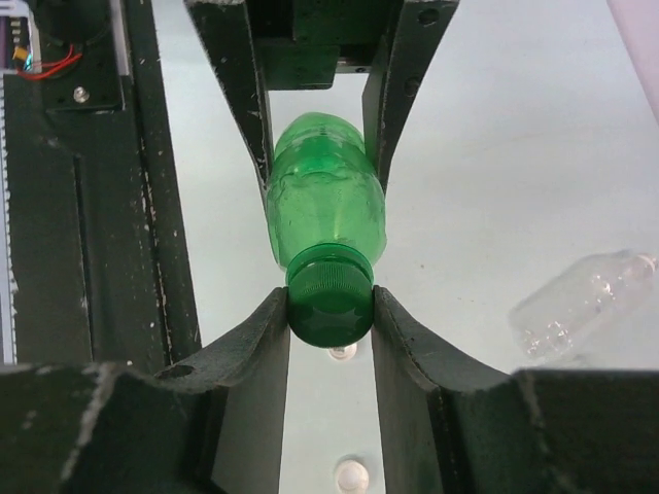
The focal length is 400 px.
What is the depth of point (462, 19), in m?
0.56
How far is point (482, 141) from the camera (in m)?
0.52
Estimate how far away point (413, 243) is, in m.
0.46
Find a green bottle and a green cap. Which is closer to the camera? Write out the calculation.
Green bottle: pixel (325, 196), depth ≈ 16.7 cm
Green cap: pixel (327, 277), depth ≈ 13.7 cm
Depths: 13.7 < 16.7
Answer: green cap
